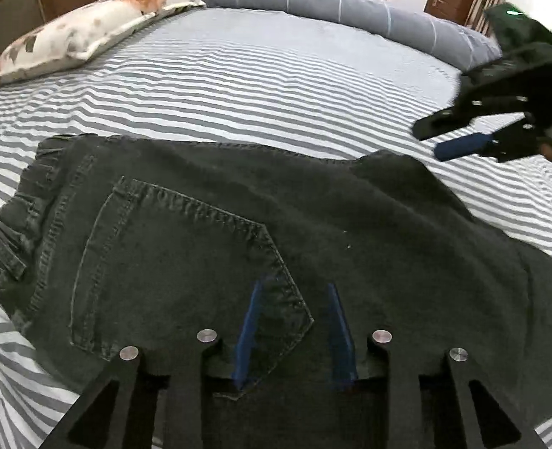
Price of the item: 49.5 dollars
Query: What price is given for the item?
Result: 49.5 dollars
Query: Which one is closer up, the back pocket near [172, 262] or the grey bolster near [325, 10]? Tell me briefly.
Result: The back pocket, by the look of it.
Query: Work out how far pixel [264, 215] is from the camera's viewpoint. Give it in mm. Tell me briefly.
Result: Roughly 164 mm from the viewpoint.
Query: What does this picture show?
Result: It shows black denim trousers spread on a striped sheet, with black robotic grippers reaching towards them.
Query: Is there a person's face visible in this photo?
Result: No, no face is visible.
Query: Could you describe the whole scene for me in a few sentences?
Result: A pair of black jeans lies across a grey-and-white striped sheet, with a stitched pocket facing up. Black gripper fingers with blue parts reach in from the bottom, and another similar gripper comes in from the upper right. A long grey padded roll and a patterned pillow or cushion sit at the far edge.
